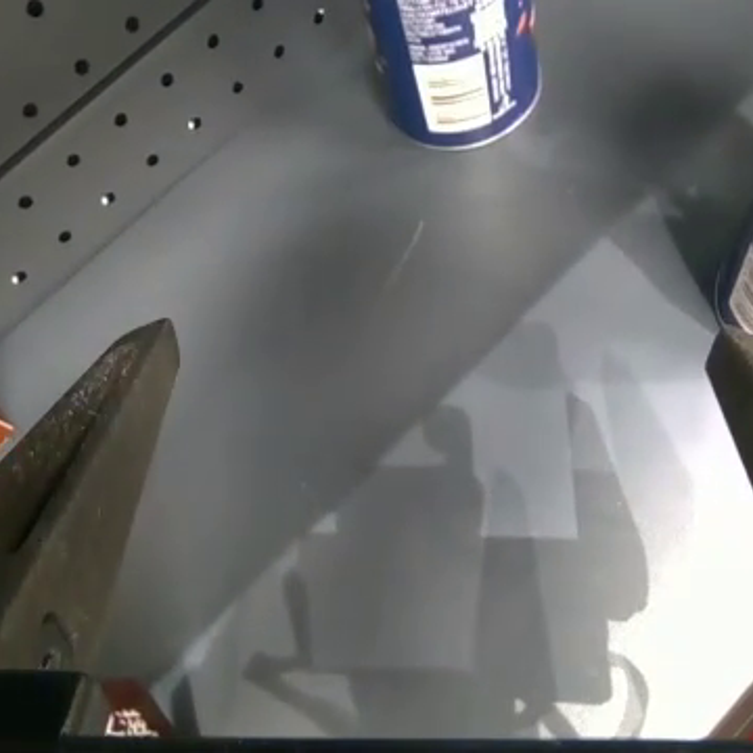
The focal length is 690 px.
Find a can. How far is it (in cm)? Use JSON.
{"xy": [457, 51], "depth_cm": 23.3}
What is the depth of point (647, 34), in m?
0.284
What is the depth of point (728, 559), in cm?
19.6
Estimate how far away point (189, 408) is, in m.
0.254
